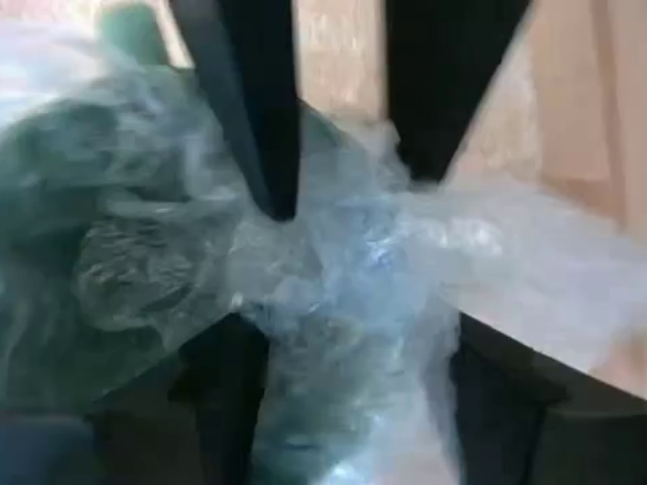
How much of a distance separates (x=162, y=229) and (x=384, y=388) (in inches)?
2.42

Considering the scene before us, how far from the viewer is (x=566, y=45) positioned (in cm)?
22.9

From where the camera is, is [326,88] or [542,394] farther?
[326,88]

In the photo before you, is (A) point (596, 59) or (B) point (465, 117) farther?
(A) point (596, 59)

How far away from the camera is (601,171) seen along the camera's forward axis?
215 mm

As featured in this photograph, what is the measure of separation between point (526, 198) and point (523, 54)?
2.98 inches

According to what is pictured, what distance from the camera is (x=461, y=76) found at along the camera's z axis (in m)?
0.07

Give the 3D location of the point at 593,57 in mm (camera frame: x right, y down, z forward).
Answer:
(139, -96, 230)

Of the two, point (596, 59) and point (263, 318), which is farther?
point (596, 59)

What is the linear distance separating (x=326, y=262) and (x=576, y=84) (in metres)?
0.20

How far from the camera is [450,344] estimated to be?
3.37 inches

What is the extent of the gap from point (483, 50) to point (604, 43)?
22.2 cm

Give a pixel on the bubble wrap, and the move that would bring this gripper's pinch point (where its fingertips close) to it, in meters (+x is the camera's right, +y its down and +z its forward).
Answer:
(363, 324), offset (0.002, -0.002, -0.018)

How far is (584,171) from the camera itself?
21.3 centimetres

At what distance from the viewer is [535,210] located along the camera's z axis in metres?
0.21

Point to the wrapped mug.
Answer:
[65,256]

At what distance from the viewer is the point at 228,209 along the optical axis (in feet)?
0.33

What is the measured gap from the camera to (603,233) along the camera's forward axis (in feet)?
0.72

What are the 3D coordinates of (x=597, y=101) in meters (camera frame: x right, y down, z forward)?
(0.138, -0.071, 0.224)
